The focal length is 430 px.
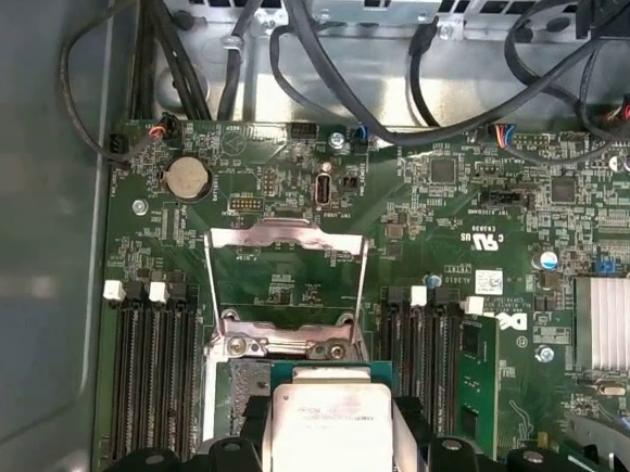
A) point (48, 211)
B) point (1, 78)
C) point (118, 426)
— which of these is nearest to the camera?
point (1, 78)

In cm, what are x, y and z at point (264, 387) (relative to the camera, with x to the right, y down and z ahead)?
(-2.3, 7.0, 19.5)

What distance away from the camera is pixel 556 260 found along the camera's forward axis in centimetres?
20.5

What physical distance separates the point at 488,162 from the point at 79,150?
0.188 metres

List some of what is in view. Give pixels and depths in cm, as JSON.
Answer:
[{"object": "cpu cover", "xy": [289, 238], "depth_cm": 20.5}]

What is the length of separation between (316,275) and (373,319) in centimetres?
3.4

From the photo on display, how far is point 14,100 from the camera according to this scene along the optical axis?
0.144 metres

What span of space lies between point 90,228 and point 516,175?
0.668 ft

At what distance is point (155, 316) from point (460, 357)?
0.461 ft

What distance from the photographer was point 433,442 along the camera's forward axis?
113 mm

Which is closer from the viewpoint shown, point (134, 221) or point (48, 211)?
point (48, 211)

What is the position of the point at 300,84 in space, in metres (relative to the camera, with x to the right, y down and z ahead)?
(-0.008, -0.080, 0.228)

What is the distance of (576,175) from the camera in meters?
0.210

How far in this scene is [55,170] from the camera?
0.170 meters

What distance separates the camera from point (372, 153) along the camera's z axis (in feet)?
0.692

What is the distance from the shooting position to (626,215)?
0.208 meters

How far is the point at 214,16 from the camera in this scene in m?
0.231

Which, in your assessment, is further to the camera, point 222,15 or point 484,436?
point 222,15
